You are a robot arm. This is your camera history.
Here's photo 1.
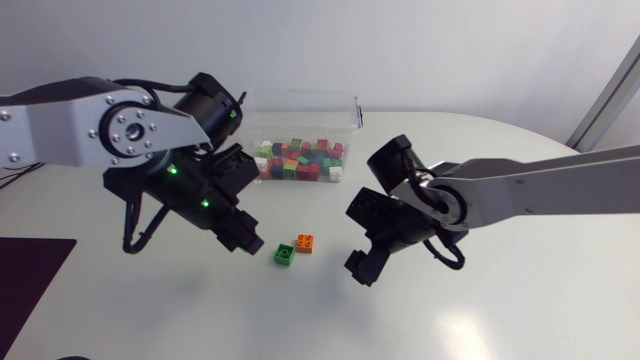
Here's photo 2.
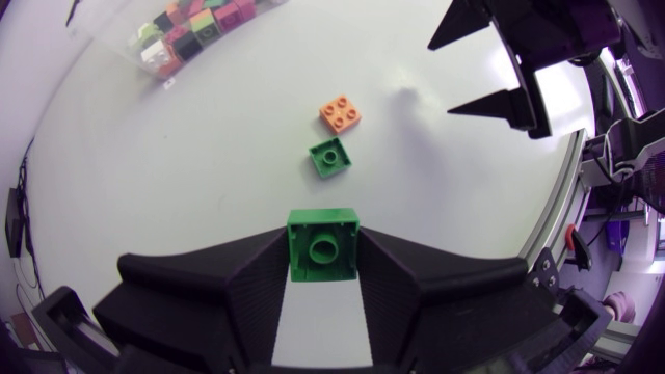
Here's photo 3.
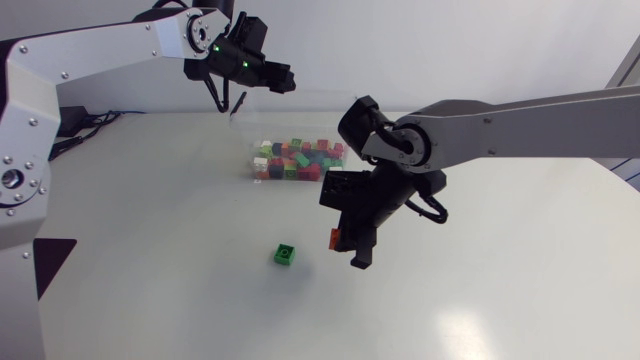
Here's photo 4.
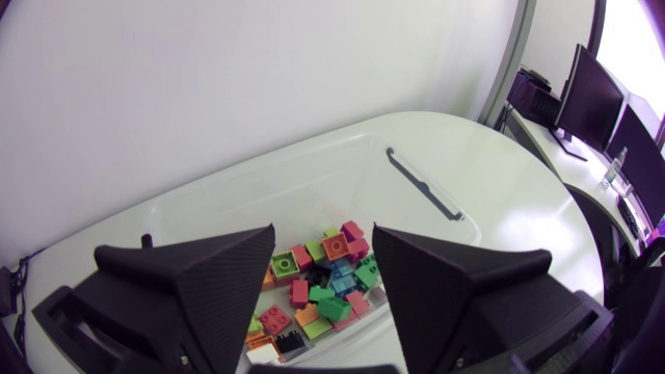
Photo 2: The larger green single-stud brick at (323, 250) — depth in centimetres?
approximately 10.4 cm

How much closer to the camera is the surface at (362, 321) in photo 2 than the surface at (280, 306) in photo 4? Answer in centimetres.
6.2 cm

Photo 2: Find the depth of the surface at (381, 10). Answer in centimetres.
approximately 28.1 cm

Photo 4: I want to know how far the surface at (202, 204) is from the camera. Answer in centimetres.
approximately 21.0 cm

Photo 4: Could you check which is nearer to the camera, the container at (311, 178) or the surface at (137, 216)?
the container at (311, 178)

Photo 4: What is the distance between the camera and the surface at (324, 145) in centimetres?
approximately 25.9 cm

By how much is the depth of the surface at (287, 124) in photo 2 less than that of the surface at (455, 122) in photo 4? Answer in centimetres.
47.1 cm

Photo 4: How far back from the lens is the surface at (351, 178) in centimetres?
approximately 30.9 cm

